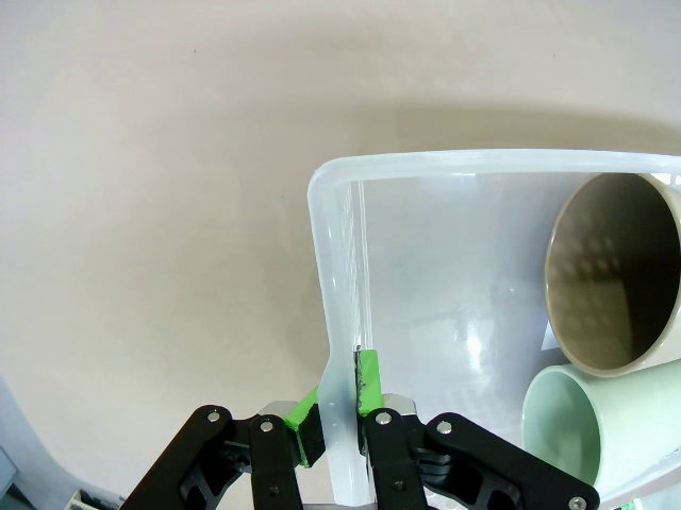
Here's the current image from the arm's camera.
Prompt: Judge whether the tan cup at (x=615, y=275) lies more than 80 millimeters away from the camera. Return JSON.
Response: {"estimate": true}

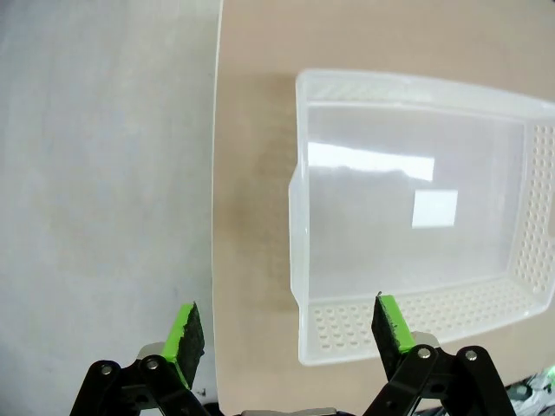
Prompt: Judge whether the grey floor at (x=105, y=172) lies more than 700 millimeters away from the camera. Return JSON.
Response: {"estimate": true}

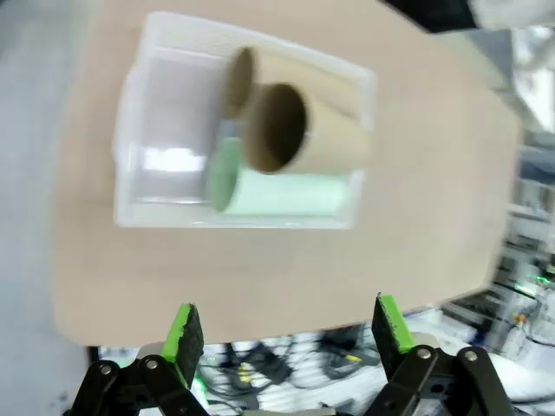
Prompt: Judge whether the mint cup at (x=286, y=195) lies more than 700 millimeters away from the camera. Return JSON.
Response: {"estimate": false}

